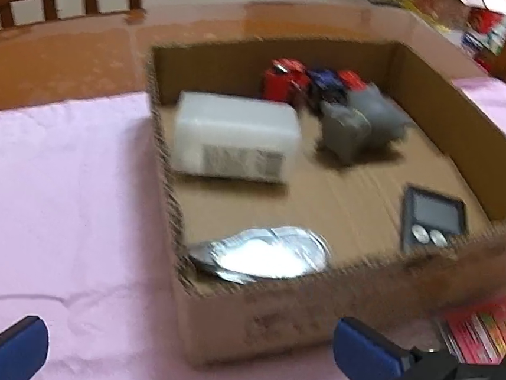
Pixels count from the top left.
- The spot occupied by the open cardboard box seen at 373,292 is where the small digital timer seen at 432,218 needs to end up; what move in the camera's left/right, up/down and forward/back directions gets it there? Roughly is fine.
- Left: 8 cm / down: 4 cm / back: 7 cm
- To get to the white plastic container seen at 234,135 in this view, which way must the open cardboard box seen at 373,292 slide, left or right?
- Left
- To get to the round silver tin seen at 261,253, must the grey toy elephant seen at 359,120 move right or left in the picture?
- Left
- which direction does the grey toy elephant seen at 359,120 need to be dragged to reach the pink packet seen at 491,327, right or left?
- Right
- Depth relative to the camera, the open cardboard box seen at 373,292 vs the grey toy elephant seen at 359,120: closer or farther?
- Closer
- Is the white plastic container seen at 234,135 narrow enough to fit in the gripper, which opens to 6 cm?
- No
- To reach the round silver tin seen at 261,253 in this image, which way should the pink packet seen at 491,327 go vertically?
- Up
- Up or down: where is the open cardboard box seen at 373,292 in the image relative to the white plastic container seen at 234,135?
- Down
